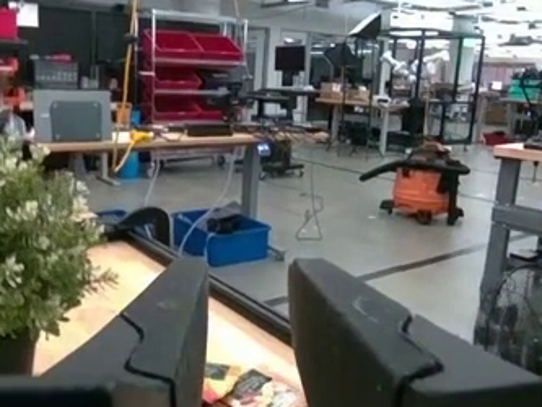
Which has the larger depth value, the spot at pixel column 370, row 266 or the spot at pixel column 7, row 70?
a: the spot at pixel column 370, row 266 b: the spot at pixel column 7, row 70
a
Given 4 meters, is the spot at pixel column 412, row 41 nearer the camera than that?
a: No b: Yes
a
the spot at pixel column 536, row 324 vs the spot at pixel column 520, row 13, which is further away
a: the spot at pixel column 520, row 13 b: the spot at pixel column 536, row 324
a
How far is the spot at pixel column 126, row 186 from where the picture was taken?
a: 14.16 meters b: 25.84 meters c: 4.25 meters d: 7.76 meters
c
Find the distance between the spot at pixel column 375, row 43 and the camera.
a: 3.15 meters b: 5.53 meters
b
How far are the spot at pixel column 7, row 70 and the spot at pixel column 126, row 186 from each other?
a: 0.55 meters b: 1.11 meters c: 2.25 meters d: 0.27 meters
c
Roughly how far is the spot at pixel column 375, row 43 from the spot at pixel column 370, row 266 in the actual scene?
a: 0.77 meters b: 3.11 meters c: 1.22 meters d: 1.95 meters
b
